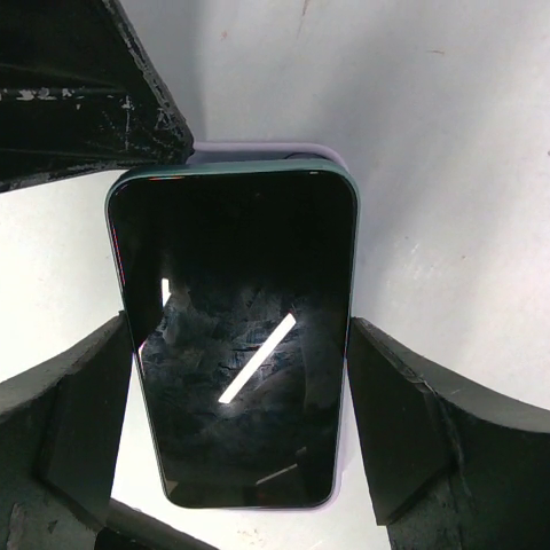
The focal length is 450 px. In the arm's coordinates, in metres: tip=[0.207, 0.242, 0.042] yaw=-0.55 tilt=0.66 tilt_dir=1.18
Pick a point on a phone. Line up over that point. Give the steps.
Phone: pixel (235, 251)
Where the gripper would land: (240, 328)
Error right in the picture ≈ -0.001 m
Error up in the picture ≈ 0.028 m
Picture right, in the arm's axes = (cos(yaw), sin(yaw)) = (cos(-0.55), sin(-0.55)) = (0.853, -0.523)
Picture up, in the arm's axes = (-sin(yaw), cos(yaw)) = (0.523, 0.853)
Move = error right × picture right + error up × picture up = -0.001 × (0.853, -0.523) + 0.028 × (0.523, 0.853) = (0.014, 0.024) m
Goal = tip + move = (0.207, 0.242) + (0.014, 0.024) = (0.221, 0.266) m
Length of the move = √(0.014² + 0.024²) = 0.028 m
Lined up to begin with (within 0.02 m)? 0.028 ≥ 0.02, so no
